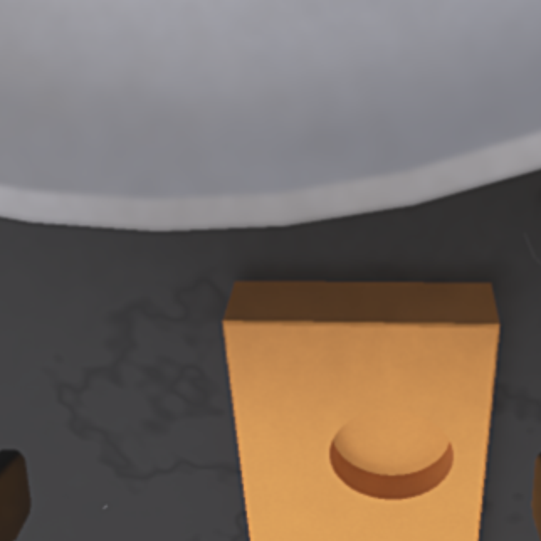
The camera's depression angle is 56°.
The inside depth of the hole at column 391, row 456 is 7 millimetres.
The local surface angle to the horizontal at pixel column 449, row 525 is 0°.
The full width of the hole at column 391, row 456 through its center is 26 millimetres.
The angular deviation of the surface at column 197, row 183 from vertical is 1°.
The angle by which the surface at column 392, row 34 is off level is 54°.
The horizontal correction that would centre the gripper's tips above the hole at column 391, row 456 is 36 millimetres.
